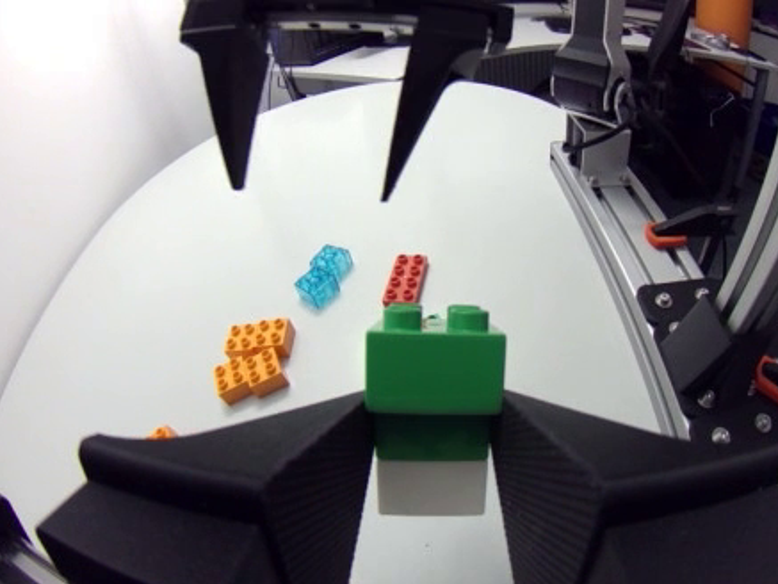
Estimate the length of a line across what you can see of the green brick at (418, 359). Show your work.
True span ~ 3.2 cm
Edges: (367, 359), (504, 359)
Span in the image = 504 - 367 = 137 px
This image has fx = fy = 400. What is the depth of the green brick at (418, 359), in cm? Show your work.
Depth = focal length * true span / span in the image = 400 * 3.2 / 137 = 9.3 cm
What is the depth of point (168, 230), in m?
0.56
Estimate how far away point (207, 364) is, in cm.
35.5
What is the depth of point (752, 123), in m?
1.25
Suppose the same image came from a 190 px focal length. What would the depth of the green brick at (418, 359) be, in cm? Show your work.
Depth = focal length * true span / span in the image = 190 * 3.2 / 137 = 4.4 cm
